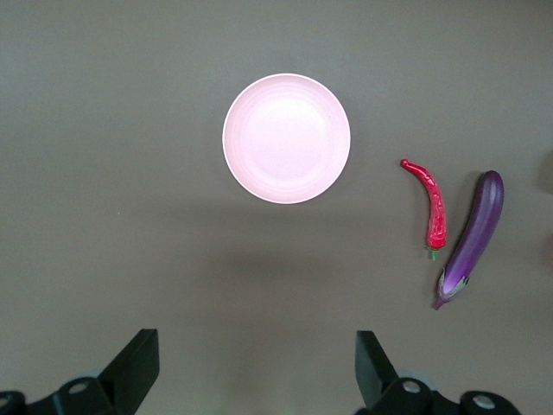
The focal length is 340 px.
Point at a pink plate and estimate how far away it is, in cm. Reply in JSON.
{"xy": [287, 127], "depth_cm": 53.0}
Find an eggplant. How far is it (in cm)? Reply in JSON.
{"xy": [486, 207], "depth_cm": 52.7}
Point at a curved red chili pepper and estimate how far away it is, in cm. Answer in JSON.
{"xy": [436, 237], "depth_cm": 54.7}
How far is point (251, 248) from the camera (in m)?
0.579
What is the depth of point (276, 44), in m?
0.512
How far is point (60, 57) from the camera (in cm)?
52.1
